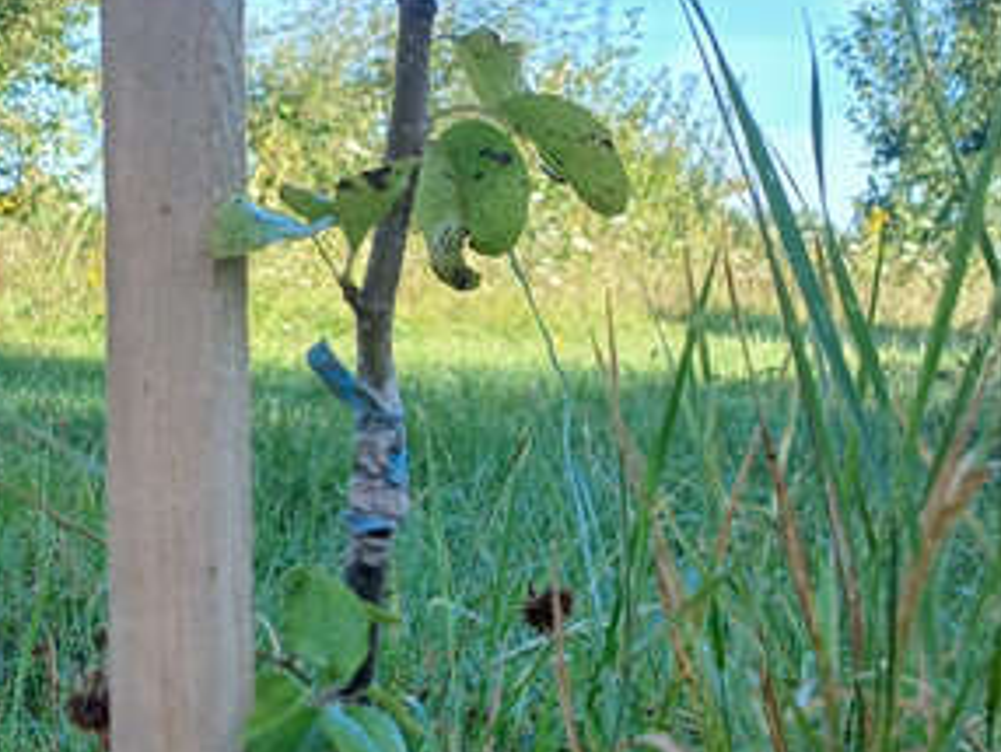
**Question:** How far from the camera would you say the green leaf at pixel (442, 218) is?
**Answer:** 68.2cm

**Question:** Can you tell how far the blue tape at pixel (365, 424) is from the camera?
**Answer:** 70.8cm

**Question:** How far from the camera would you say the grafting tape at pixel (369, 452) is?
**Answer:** 70.6cm

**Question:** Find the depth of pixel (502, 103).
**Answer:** 69.3cm

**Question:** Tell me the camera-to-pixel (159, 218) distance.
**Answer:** 65.8cm

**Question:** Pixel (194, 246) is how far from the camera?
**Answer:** 65.6cm

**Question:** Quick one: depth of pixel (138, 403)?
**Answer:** 66.0cm

